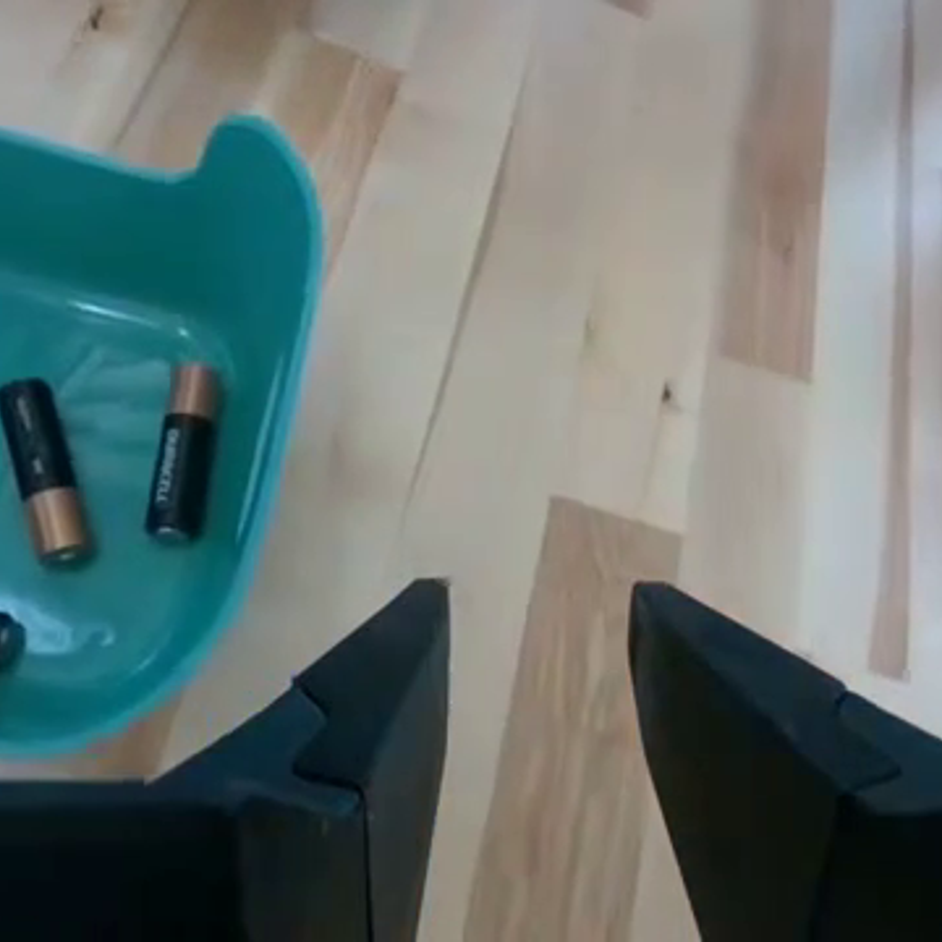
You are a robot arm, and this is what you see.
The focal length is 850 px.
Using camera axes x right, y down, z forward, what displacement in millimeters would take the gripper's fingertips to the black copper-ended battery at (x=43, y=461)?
(-118, -24, 106)

